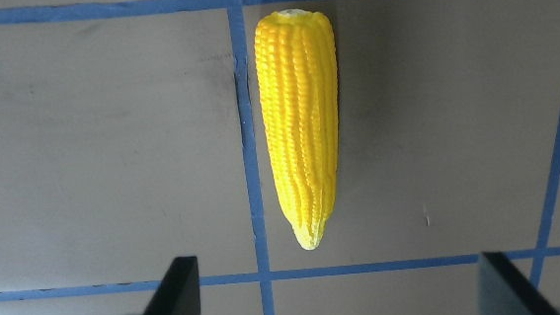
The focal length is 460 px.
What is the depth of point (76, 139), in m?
0.33
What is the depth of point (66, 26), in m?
0.30
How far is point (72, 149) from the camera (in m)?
0.33
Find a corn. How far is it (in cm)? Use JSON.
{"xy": [298, 124], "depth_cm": 28.5}
